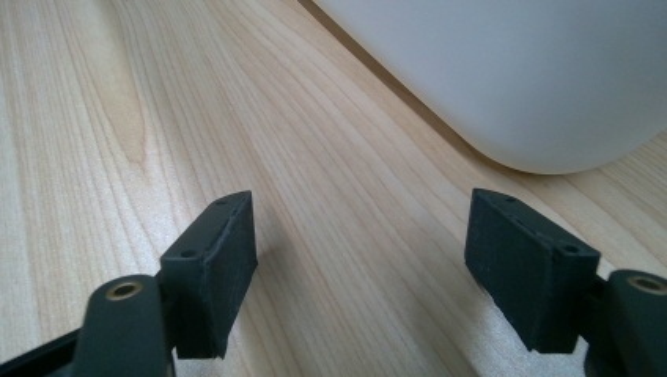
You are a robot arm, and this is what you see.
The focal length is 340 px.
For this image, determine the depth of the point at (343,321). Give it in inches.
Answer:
3.8 inches
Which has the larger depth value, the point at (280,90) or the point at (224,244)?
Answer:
the point at (280,90)
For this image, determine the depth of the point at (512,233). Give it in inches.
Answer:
2.8 inches
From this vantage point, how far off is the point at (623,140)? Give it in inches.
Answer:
3.7 inches
